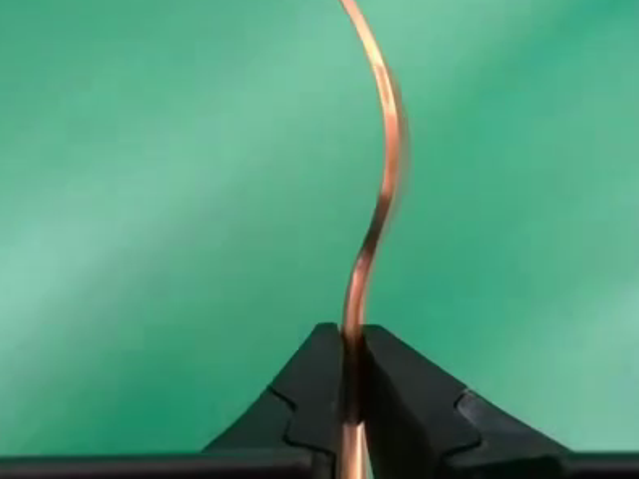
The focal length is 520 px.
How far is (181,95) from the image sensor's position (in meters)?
0.202

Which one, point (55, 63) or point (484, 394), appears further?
point (484, 394)

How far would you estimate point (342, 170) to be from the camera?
0.225 metres

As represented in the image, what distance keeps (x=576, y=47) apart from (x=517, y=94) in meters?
0.062

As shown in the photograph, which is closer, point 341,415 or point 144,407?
point 341,415

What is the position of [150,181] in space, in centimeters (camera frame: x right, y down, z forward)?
(-6.2, -2.1, 19.1)

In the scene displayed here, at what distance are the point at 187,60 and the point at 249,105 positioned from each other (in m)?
0.029

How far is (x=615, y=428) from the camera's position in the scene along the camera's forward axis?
10.10 inches

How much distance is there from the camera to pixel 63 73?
18.6cm

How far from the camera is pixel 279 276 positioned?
0.203 m

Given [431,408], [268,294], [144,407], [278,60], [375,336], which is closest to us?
[431,408]

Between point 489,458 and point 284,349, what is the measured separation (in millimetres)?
146

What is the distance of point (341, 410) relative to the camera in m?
0.072

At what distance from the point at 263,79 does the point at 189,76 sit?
0.101 feet

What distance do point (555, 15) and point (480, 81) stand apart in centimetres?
8.0

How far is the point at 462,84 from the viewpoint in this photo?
263mm

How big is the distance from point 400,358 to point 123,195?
134 millimetres

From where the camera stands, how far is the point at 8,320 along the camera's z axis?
16.3cm

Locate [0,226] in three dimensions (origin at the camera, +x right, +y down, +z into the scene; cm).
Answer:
(-10.5, -0.4, 16.8)

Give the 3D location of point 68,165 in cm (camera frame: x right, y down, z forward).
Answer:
(-8.8, -2.6, 18.0)

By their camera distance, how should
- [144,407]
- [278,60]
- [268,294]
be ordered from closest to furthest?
[144,407] < [268,294] < [278,60]

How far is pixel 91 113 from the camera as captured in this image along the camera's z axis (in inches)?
7.37

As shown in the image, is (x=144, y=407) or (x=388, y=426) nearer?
(x=388, y=426)
